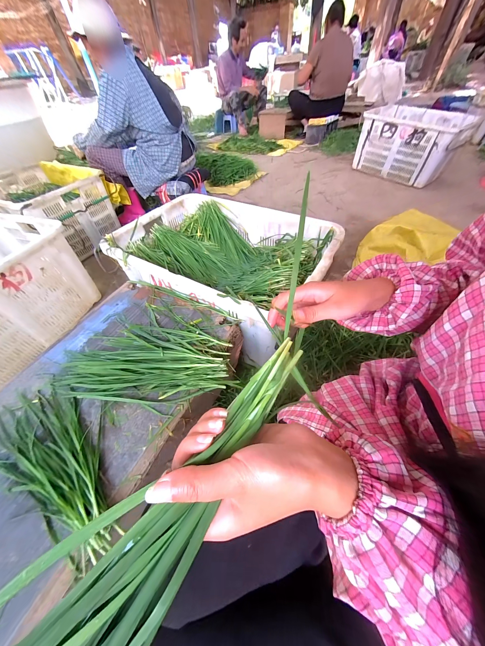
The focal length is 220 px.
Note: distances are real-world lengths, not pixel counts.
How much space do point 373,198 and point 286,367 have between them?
1.972 meters

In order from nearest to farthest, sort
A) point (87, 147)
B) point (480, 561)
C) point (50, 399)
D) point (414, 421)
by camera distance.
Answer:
point (480, 561) < point (414, 421) < point (50, 399) < point (87, 147)

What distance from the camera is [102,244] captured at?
704 mm

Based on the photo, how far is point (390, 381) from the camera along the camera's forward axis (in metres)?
0.289

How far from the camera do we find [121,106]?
3.540 feet

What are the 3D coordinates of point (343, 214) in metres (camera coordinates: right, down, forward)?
(0.713, -0.767, 1.545)

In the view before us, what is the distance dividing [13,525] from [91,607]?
0.415 m

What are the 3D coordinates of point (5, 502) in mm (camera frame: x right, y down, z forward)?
(-389, 295, 358)

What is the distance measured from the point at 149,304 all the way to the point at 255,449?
57.9 centimetres

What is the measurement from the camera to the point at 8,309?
735mm

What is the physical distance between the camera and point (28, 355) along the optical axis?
2.757 feet

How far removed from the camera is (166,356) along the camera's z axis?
0.499m

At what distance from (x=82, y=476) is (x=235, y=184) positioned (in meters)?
2.088

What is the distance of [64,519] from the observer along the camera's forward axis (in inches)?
13.12

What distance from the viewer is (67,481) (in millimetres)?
366

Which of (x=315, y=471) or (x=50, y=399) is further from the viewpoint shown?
(x=50, y=399)

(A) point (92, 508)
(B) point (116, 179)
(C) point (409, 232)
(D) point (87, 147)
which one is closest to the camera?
(A) point (92, 508)

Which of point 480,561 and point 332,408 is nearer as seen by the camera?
point 480,561

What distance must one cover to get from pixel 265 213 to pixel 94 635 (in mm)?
924

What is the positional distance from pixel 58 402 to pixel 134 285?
0.380m

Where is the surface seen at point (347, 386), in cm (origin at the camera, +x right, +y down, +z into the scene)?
(14.2, 8.6, 29.5)

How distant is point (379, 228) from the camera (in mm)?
1063

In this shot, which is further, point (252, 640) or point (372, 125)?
point (372, 125)
